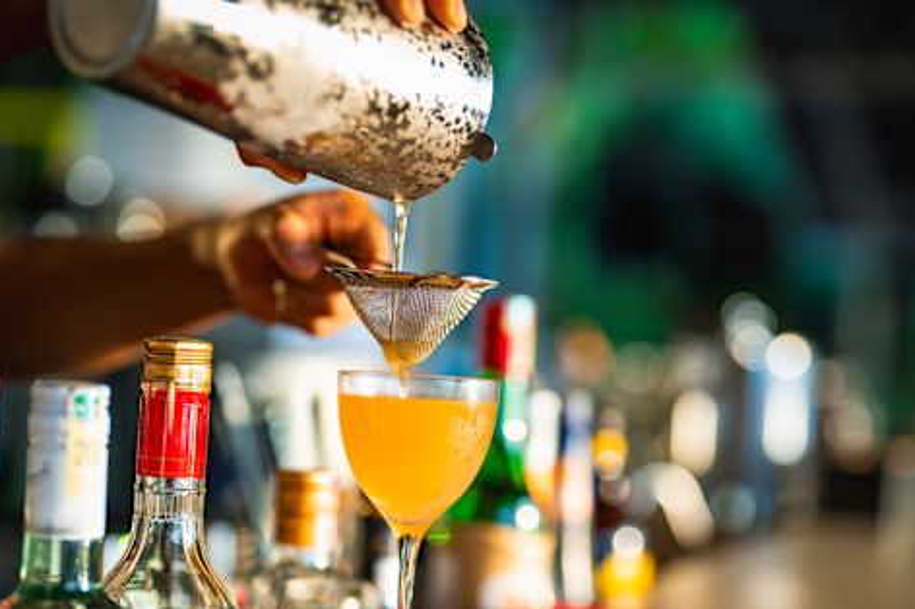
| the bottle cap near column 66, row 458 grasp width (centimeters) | 3.3 |
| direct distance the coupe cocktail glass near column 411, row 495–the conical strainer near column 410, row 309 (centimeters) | 9.7 |
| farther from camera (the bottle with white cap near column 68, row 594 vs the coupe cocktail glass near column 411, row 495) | coupe cocktail glass |
